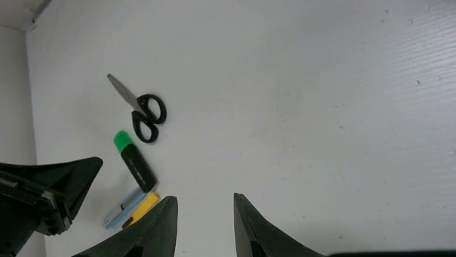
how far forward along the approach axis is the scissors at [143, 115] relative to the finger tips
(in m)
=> Around 0.226 m forward.
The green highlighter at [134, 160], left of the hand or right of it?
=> The answer is left.
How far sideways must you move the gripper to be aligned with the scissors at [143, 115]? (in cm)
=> Roughly 9.1 cm to the left for the scissors at [143, 115].
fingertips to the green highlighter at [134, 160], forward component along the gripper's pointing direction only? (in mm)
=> I'd say 179 mm.
